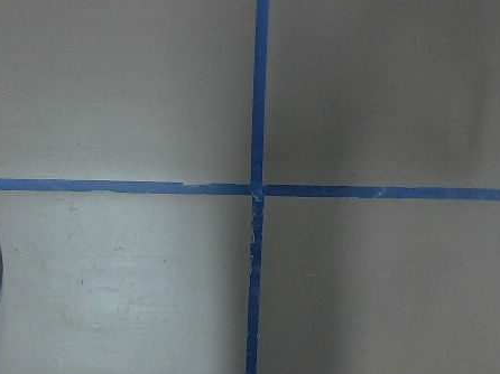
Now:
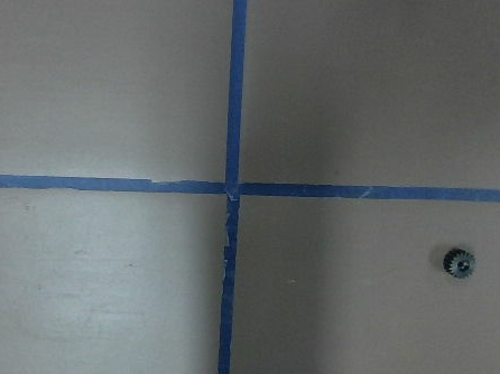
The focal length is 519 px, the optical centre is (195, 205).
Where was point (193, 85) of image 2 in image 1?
[221, 96]
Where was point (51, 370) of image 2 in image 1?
[92, 358]
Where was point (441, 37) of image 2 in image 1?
[447, 49]
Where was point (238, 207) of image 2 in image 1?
[262, 207]
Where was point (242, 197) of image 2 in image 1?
[266, 198]
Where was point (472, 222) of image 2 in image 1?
[480, 218]
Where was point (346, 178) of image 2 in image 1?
[362, 179]
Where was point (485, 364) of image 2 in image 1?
[495, 351]
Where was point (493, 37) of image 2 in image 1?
[496, 48]
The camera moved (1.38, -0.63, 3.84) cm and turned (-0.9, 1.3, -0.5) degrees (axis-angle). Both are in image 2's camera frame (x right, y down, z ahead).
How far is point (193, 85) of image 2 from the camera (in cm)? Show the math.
Match in image 1: (221, 96)
Lens distortion: small
With the camera's turn undone = (221, 96) rotated by (0.9, -1.3, 0.5) degrees = (210, 88)
Parallax in x = 210 - 193 = 17 px
Pixels from centre = 210 - 195 = 15 px
Depth = (focal length * move right - pixels from centre * move ahead) / parallax = (519 * 1.38 - 15 * 3.84) / 17 = (716.22 - 57.6) / 17 = 658.62 / 17 = 38.7 cm
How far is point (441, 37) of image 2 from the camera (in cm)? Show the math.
Match in image 1: (447, 49)
Lens distortion: small
With the camera's turn undone = (447, 49) rotated by (0.9, -1.3, 0.5) degrees = (435, 44)
Parallax in y = 44 - 37 = 7 px, too small to triangulate
Depth ≈ 37.8 cm
